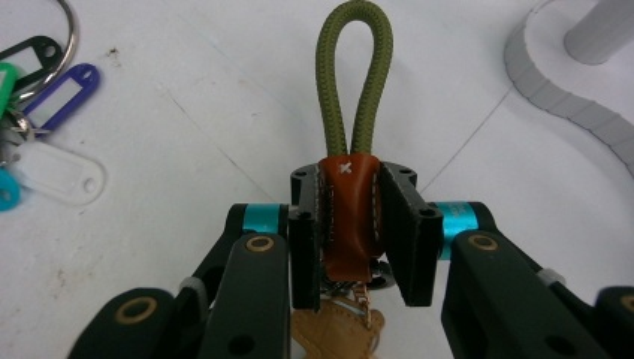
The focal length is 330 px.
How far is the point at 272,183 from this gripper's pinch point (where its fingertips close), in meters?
0.05

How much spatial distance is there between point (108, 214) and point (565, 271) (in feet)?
0.66

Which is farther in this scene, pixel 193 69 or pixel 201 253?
pixel 193 69

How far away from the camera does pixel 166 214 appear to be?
148 mm

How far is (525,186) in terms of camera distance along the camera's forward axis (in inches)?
5.56

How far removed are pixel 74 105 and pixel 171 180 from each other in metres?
0.07

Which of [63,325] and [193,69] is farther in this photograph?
[193,69]

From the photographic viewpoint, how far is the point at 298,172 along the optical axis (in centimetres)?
10.0

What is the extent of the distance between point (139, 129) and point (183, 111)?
0.02m

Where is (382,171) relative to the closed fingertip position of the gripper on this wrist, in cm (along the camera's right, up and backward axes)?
(1.1, 1.1, 1.6)

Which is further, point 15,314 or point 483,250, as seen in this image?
point 15,314

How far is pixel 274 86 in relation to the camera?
0.529ft

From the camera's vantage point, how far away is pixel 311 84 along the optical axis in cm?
16.0

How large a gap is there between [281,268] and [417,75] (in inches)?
5.16

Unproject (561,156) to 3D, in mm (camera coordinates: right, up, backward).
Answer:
(109, 11, -143)

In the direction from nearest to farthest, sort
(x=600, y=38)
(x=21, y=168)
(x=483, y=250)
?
(x=483, y=250), (x=600, y=38), (x=21, y=168)

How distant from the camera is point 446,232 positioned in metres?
0.08

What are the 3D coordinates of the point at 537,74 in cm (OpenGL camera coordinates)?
(9.7, 4.7, -14.1)

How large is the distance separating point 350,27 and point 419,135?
0.222ft

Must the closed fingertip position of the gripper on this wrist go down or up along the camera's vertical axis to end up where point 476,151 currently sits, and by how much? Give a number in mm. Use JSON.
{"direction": "up", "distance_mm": 21}

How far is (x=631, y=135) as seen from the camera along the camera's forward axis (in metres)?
0.13

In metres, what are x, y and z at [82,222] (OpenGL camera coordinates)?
(-0.108, -0.019, -0.149)

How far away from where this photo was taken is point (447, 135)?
5.88 inches

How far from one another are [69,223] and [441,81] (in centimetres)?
18.8

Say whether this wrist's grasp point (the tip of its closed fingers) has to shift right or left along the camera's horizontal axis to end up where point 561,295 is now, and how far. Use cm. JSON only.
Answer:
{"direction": "right", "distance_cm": 3.8}

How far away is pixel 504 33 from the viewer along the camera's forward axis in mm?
161

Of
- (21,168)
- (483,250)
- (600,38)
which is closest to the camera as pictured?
(483,250)
